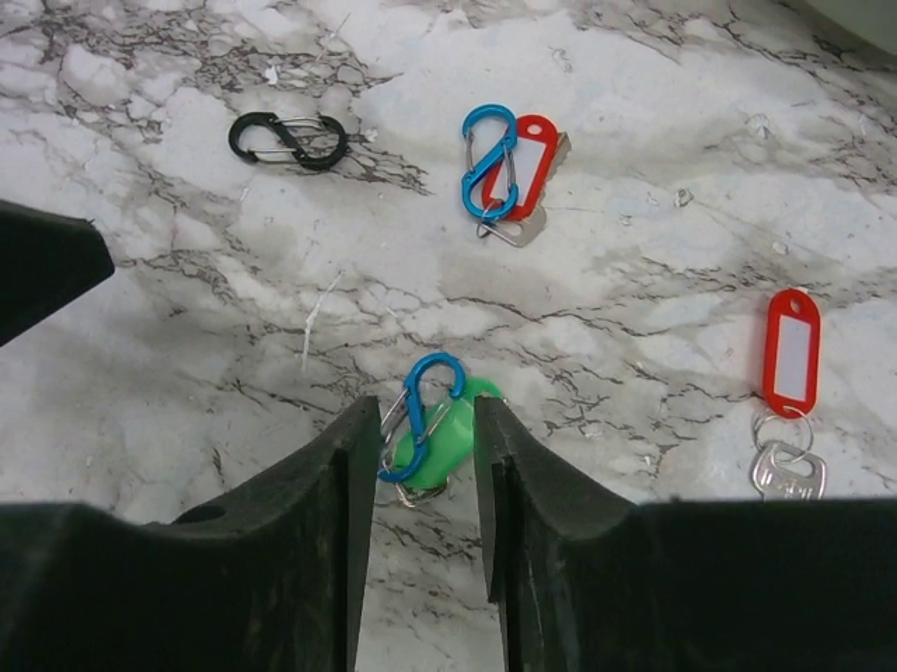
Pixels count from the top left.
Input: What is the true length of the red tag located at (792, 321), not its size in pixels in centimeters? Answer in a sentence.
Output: The span of the red tag located at (792, 321) along its longest direction is 4.8 cm.
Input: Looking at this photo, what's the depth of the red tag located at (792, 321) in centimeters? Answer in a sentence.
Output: The picture puts the red tag located at (792, 321) at a depth of 20.2 cm.
